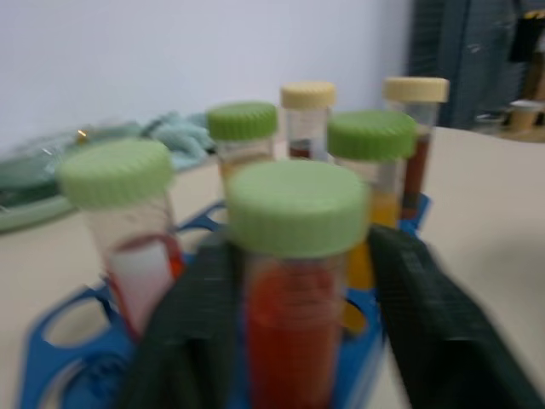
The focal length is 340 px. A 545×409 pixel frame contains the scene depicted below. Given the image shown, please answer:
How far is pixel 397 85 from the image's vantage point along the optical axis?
0.18m

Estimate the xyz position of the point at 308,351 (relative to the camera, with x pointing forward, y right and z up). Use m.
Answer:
(0.103, 0.011, -0.045)

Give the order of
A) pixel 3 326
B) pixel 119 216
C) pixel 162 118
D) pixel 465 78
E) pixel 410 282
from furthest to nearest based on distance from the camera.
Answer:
pixel 465 78, pixel 162 118, pixel 3 326, pixel 119 216, pixel 410 282

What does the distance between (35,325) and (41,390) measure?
1.45 inches

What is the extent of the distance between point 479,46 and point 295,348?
1186 mm

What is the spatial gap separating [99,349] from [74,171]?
75mm

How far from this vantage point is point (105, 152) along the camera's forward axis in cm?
11.1

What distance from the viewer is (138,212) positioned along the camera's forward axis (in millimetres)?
108

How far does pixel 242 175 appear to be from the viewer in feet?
0.32

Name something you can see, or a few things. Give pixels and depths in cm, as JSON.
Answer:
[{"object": "red tube", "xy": [294, 324], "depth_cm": 9.6}]

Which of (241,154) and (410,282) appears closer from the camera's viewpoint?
(410,282)

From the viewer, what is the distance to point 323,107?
0.658ft

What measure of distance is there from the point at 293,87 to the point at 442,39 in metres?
0.98

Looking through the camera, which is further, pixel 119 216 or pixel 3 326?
pixel 3 326

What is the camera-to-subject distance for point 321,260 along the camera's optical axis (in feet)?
0.28

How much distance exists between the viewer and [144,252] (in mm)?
115

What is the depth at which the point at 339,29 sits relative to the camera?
2.647 ft

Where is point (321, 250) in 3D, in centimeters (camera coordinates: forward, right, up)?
(8.1, 1.2, -1.1)
